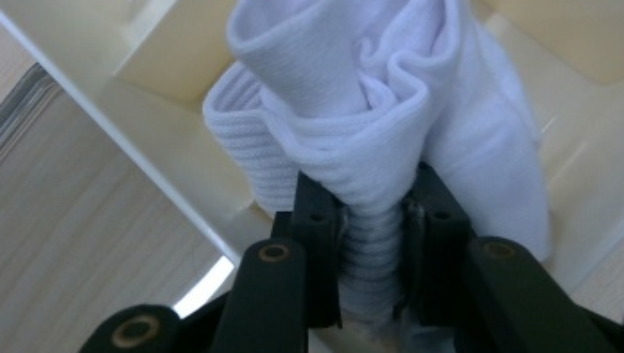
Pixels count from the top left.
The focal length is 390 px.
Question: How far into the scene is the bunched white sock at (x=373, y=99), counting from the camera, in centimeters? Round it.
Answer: Somewhere near 8 cm.

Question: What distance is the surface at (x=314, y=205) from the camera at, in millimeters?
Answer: Close to 81 mm.

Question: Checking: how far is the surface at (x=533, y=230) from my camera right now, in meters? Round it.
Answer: Close to 0.09 m.

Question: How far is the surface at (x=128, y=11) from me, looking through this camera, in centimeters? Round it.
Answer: The camera is 18 cm from the surface at (x=128, y=11).

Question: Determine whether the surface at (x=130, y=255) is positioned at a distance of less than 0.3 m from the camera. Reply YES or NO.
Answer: YES

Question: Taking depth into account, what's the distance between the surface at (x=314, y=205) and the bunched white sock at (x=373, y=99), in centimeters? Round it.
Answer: My estimate is 3 cm.

